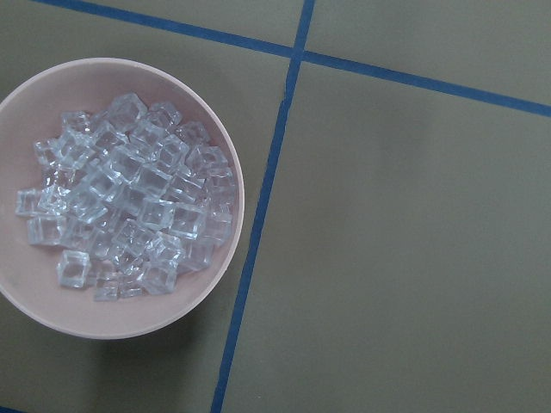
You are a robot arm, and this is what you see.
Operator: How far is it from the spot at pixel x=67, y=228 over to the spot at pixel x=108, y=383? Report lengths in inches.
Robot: It comes to 6.4 in.
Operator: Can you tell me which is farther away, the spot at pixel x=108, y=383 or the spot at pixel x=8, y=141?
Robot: The spot at pixel x=108, y=383.
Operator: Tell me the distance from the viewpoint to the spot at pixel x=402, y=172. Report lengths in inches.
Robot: Roughly 15.0 in from the viewpoint.
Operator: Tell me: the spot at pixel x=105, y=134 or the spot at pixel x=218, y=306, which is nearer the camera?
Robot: The closer one is the spot at pixel x=105, y=134.
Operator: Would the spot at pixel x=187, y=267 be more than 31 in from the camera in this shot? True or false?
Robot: false
